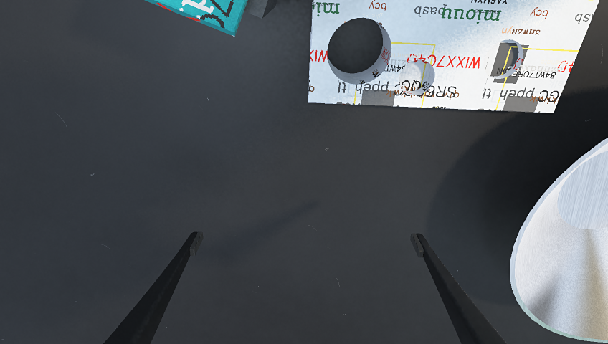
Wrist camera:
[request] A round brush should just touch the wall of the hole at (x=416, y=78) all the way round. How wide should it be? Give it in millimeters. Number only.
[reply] 20
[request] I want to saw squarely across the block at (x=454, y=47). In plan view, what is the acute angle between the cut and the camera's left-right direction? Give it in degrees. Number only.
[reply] 89
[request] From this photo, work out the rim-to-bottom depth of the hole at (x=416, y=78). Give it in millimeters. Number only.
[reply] 9
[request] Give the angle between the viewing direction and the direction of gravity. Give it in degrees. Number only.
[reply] 29
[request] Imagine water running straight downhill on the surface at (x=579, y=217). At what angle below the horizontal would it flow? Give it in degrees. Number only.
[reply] 0
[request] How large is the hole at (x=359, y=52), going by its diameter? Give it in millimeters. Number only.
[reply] 35
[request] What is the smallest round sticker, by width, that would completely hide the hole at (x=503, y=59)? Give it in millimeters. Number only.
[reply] 21
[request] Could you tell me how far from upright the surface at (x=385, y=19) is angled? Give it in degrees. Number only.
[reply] 90
